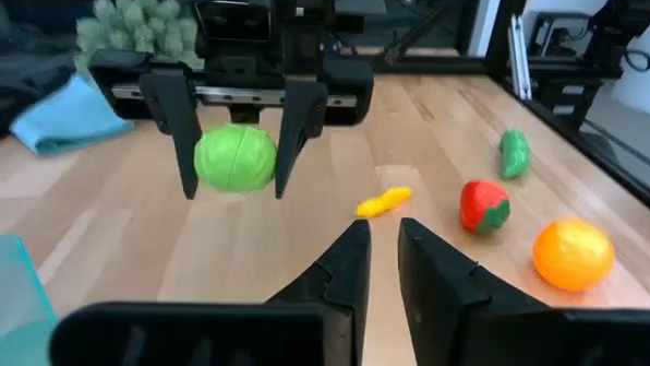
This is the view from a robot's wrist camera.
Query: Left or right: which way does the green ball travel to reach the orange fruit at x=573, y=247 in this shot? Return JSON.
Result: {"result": "right"}
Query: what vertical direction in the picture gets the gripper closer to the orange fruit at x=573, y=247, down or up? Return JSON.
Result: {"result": "down"}
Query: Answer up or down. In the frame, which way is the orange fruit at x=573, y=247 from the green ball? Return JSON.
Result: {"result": "down"}
